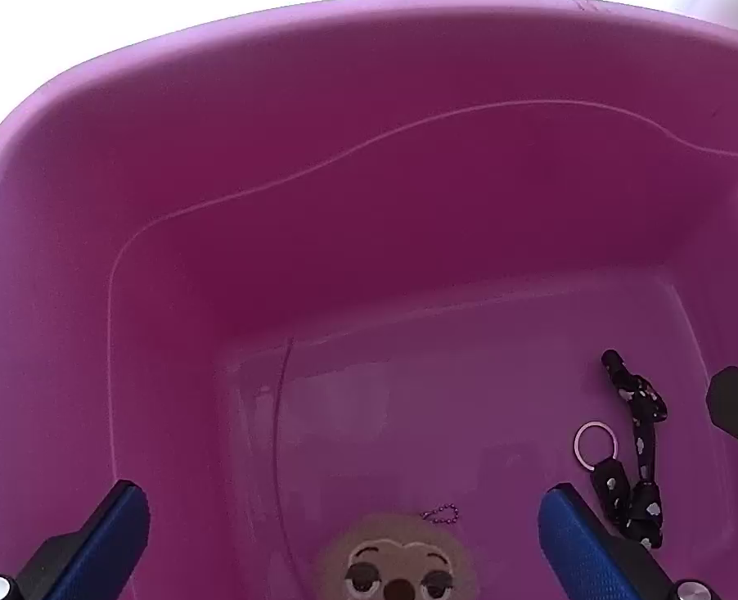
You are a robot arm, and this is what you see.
Need depth of the round tan plush sloth-face charm @ (398, 584) from the camera.
=> Estimated at 19.6 centimetres.
What is the distance between the camera and the deep purple basin @ (427, 169)?
=> The camera is 17.9 centimetres from the deep purple basin @ (427, 169).
What's the distance between the round tan plush sloth-face charm @ (398, 584) and the deep purple basin @ (427, 169)?
=> Roughly 17.3 centimetres.
How far is pixel (645, 135) away from pixel (270, 293)?
=> roughly 18.2 centimetres
How far off is pixel (384, 484) from whoever took this picture?
=> 24.9 centimetres, roughly.
